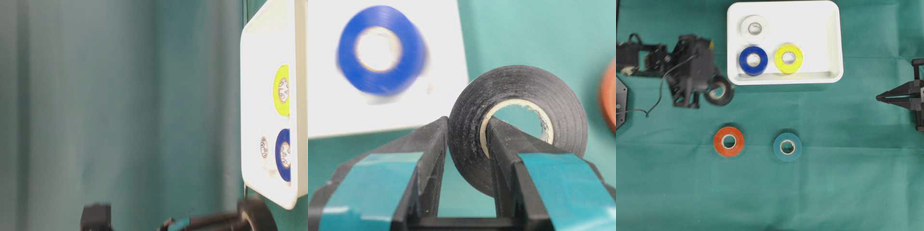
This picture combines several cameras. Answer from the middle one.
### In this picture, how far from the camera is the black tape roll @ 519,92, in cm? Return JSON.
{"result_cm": 14.0}

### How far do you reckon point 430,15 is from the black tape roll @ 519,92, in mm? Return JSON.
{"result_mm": 158}

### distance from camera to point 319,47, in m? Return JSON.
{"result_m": 0.269}

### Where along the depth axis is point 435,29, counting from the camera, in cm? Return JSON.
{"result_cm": 26.7}

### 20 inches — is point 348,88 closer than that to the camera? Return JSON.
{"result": true}

